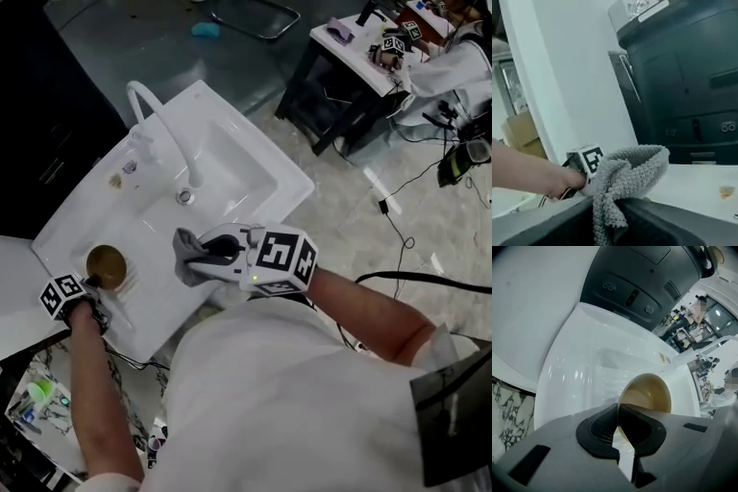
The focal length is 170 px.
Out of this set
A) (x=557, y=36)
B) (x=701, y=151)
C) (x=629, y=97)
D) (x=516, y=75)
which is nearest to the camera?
(x=557, y=36)

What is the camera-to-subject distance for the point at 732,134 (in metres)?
0.539

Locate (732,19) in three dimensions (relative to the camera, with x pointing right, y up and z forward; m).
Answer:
(0.380, 0.323, 0.435)

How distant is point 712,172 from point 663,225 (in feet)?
1.442

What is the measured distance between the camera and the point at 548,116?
22.22 inches

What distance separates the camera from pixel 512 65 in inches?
77.57

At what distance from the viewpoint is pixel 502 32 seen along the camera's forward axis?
2253 mm

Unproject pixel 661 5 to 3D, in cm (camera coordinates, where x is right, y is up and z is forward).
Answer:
(15.8, 39.0, 49.0)

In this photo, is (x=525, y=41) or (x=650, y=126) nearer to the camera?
(x=525, y=41)

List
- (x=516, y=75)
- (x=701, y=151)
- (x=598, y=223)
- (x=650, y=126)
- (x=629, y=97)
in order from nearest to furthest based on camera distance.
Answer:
(x=598, y=223)
(x=701, y=151)
(x=650, y=126)
(x=629, y=97)
(x=516, y=75)

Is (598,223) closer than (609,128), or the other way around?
(598,223)

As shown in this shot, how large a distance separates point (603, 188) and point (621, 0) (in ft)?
7.746

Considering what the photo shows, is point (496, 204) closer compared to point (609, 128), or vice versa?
point (609, 128)

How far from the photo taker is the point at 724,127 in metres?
0.550

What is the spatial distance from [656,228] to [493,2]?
2.672m

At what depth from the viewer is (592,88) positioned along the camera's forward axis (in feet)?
1.758

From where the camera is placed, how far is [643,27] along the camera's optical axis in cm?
58.8

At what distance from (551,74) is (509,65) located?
6.587 ft

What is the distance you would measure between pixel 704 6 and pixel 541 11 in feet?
1.701

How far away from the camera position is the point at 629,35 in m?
0.643

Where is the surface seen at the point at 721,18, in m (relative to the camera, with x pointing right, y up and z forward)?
(0.347, 0.331, 0.449)

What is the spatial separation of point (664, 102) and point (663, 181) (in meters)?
0.327

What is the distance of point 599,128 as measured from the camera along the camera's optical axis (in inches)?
21.18
